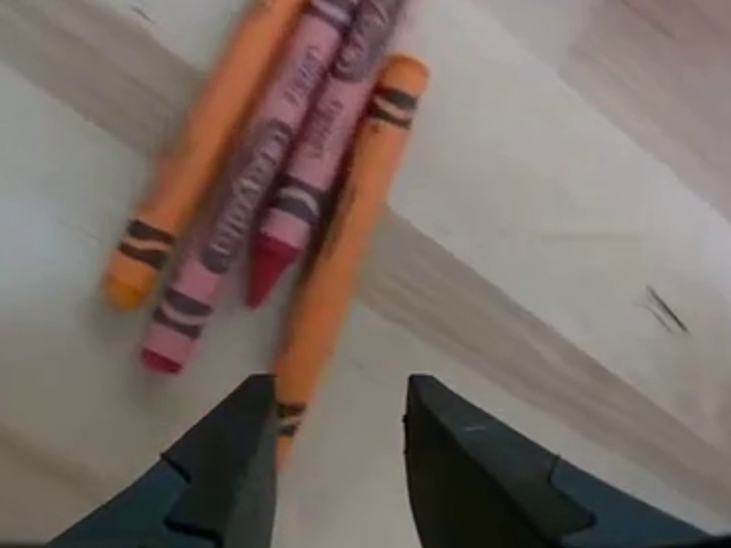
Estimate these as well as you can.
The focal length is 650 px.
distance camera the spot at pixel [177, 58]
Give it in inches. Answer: 4.7 inches
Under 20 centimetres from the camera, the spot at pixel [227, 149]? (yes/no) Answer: Yes
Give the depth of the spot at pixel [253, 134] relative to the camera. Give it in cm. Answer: 11.8 centimetres
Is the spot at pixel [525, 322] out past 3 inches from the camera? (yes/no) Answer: Yes
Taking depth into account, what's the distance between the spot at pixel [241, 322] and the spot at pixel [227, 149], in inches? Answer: 1.3 inches
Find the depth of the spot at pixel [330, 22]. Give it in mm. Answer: 121 millimetres
